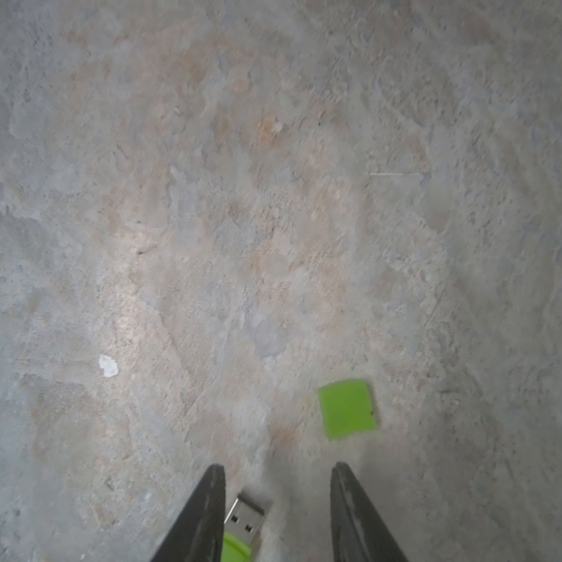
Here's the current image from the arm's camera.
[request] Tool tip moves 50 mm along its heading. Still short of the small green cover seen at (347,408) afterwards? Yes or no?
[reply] No.
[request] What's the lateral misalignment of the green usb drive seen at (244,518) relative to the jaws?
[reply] The left/right displacement of the green usb drive seen at (244,518) relative to the tool tip is 13 mm to the left.
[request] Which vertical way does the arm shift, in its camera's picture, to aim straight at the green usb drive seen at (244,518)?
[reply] The gripper, to aim squarely at the green usb drive seen at (244,518), must move in the image down.
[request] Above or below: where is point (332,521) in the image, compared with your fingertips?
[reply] Point (332,521) appears below the fingertips in the image.
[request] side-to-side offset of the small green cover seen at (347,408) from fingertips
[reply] The lateral shift required before the jaws line up with the small green cover seen at (347,408) is 27 mm to the right.
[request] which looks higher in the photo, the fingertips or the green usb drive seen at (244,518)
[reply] In the photo, the fingertips appear higher than the green usb drive seen at (244,518).
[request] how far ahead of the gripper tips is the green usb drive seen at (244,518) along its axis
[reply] Only counting the approach direction, the green usb drive seen at (244,518) is forward of the fingertip plane by 10 mm.
